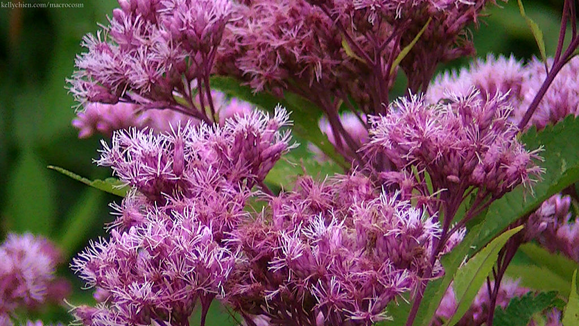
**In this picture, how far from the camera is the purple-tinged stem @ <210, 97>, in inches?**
15.8in.

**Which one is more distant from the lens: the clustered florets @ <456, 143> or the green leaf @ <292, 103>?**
The green leaf.

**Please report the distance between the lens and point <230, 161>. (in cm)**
36.2cm.

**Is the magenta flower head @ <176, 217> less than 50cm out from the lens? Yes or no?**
Yes.

